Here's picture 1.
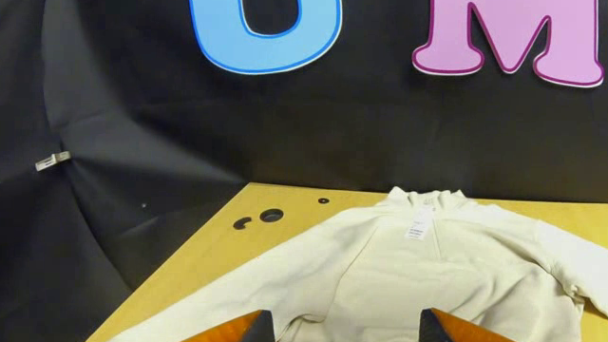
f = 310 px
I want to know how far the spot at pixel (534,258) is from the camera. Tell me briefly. Roughly 387 millimetres from the viewpoint.
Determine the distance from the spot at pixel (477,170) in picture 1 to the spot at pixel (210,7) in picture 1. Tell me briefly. I'd say 636 millimetres.
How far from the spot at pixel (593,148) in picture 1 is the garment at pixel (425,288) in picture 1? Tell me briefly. roughly 431 millimetres
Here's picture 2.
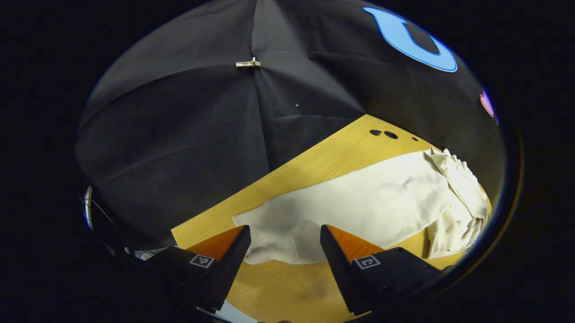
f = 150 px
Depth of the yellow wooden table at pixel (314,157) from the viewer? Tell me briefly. 326 millimetres from the camera.
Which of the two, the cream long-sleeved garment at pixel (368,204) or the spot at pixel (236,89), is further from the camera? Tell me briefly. The spot at pixel (236,89) sits farther back.
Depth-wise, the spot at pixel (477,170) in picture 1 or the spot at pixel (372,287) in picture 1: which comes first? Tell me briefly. The spot at pixel (372,287) in picture 1, by the look of it.
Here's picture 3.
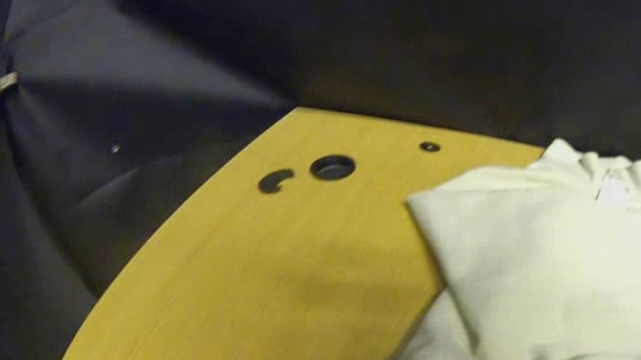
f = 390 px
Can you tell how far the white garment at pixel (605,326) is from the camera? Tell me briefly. Somewhere near 215 millimetres.
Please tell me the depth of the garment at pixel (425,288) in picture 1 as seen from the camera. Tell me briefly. Somewhere near 398 millimetres.
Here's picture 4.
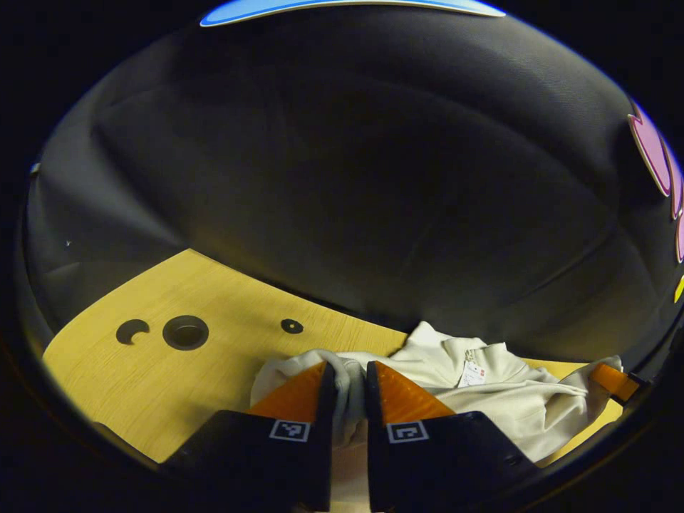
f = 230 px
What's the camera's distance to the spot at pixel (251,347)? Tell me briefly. Roughly 201 millimetres from the viewpoint.
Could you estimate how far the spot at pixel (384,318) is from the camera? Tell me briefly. The camera is 251 millimetres from the spot at pixel (384,318).
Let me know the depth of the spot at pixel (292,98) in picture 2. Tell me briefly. About 544 millimetres from the camera.
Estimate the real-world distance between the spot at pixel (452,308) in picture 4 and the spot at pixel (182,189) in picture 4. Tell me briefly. About 318 millimetres.
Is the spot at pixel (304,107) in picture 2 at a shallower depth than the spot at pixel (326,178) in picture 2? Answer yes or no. no
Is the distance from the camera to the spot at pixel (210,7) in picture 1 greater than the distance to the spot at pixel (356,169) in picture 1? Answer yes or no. no
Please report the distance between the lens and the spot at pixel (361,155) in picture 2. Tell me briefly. Maybe 320 millimetres.
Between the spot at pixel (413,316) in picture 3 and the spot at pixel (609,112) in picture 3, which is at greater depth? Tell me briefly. The spot at pixel (609,112) in picture 3 is the more distant one.
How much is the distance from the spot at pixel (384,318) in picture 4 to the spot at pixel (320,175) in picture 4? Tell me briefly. Looks like 188 millimetres.
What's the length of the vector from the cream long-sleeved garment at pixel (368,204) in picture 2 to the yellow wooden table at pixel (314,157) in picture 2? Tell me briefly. My estimate is 169 millimetres.
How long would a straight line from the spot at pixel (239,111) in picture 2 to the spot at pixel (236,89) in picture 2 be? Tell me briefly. It's about 100 millimetres.
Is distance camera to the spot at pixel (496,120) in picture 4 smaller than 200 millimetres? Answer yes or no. yes
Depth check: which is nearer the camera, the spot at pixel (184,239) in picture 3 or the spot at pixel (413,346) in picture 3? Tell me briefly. That's the spot at pixel (413,346) in picture 3.
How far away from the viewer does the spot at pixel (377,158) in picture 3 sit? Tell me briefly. Somewhere near 457 millimetres.
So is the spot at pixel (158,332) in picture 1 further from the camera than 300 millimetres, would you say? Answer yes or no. yes
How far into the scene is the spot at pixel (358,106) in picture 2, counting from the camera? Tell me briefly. 510 millimetres from the camera.
